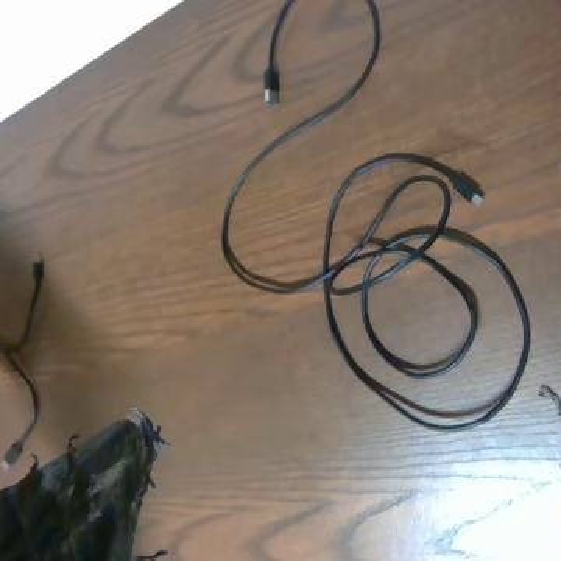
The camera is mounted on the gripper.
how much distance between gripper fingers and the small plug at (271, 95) Close to 441 mm.
